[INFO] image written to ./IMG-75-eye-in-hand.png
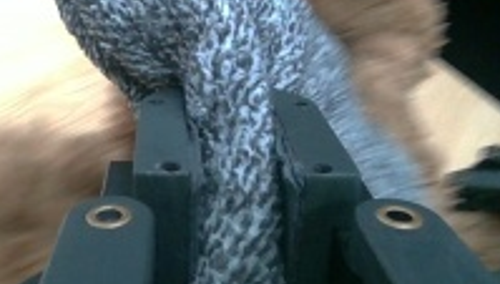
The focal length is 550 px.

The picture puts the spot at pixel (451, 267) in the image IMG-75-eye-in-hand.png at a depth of 7 centimetres.
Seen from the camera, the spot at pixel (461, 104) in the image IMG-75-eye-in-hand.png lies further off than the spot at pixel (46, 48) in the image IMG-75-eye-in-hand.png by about 17 centimetres.
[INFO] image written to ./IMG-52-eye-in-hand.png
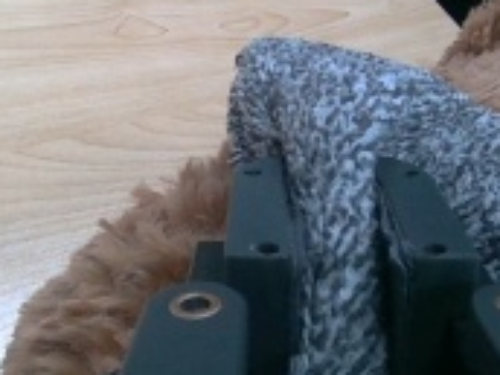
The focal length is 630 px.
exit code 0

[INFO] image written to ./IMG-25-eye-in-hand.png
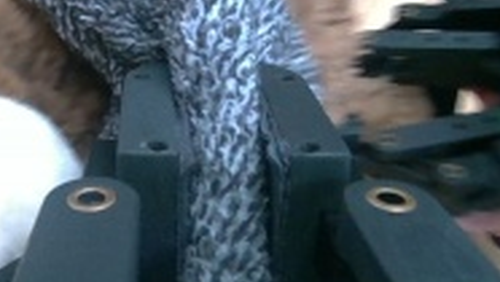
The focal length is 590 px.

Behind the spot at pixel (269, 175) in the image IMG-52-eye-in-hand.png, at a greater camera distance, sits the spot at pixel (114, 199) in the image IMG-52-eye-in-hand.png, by 13 centimetres.
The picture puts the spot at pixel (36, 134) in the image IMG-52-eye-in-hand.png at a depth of 24 centimetres.
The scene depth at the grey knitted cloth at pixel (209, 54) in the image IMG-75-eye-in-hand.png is 10 centimetres.
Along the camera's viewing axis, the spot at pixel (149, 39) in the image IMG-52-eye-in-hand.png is 31 centimetres out.
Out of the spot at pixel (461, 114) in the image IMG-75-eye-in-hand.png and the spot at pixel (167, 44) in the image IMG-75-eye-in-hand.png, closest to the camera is the spot at pixel (167, 44) in the image IMG-75-eye-in-hand.png.
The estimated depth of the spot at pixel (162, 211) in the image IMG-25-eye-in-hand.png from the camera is 8 centimetres.
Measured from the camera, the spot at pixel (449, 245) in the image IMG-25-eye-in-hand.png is 7 centimetres away.
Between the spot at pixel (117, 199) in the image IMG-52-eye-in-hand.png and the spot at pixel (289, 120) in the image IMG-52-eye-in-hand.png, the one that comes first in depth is the spot at pixel (289, 120) in the image IMG-52-eye-in-hand.png.
